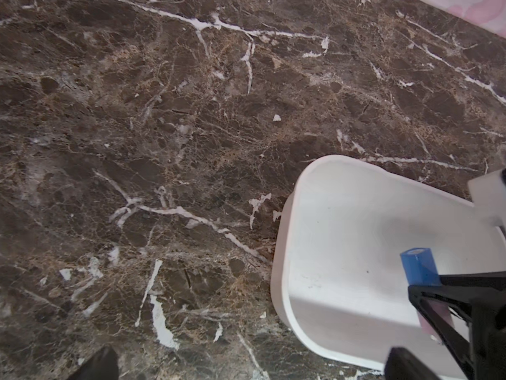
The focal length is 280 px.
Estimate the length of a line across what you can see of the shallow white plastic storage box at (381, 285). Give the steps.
Actual span ≈ 17.4 cm
Edge pixels: (354, 365), (417, 181)
Span in pixels = sqrt((417 - 354)^2 + (365 - 181)^2) = 194 px
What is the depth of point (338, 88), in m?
0.38
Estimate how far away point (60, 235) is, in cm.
24.7
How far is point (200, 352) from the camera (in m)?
0.25
